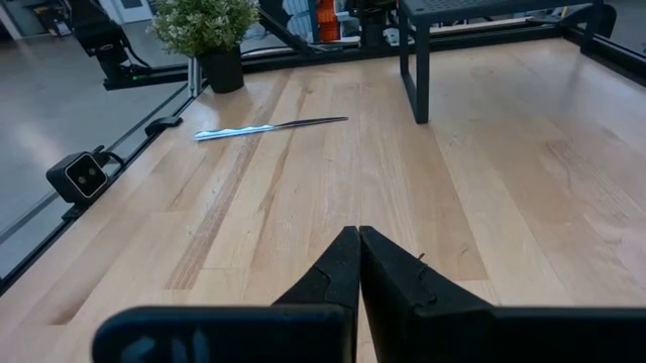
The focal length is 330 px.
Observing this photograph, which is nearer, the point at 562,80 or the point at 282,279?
the point at 282,279

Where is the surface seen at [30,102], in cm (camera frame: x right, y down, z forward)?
(-325.8, -89.7, 358.3)

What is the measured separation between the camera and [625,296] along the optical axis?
0.214 meters

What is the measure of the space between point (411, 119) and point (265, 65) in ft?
1.321

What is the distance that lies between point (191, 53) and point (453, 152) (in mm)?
454

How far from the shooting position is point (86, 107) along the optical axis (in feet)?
10.547

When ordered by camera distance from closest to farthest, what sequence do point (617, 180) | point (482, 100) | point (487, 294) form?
point (487, 294) < point (617, 180) < point (482, 100)

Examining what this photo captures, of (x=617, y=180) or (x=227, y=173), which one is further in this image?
(x=227, y=173)

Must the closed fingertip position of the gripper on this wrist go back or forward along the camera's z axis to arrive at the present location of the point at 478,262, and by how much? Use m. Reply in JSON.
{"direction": "forward", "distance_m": 0.141}

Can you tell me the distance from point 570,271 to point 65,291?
41.3cm

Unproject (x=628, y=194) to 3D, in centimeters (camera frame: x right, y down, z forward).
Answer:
(27.0, 1.0, 28.5)

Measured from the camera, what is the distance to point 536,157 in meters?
0.344

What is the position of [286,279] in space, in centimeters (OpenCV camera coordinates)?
(-3.0, 7.9, 26.4)

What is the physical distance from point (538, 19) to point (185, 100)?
0.745m

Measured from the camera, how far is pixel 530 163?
0.338 m

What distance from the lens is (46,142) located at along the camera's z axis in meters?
2.678

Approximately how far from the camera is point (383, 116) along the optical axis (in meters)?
0.471

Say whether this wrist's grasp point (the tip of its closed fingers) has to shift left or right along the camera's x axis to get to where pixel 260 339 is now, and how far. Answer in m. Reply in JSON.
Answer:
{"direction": "left", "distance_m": 0.017}

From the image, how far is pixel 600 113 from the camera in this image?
39.6cm

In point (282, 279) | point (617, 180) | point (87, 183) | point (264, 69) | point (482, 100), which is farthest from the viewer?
point (264, 69)

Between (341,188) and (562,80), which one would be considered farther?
(562,80)

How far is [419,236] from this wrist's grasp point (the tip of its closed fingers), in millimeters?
188

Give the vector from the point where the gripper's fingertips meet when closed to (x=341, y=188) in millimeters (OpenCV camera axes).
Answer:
(9, -13, 241)

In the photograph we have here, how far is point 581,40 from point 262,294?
0.671 m

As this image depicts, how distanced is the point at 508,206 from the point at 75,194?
465mm

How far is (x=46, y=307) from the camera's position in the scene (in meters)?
0.275

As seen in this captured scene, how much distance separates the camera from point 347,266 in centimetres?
7.4
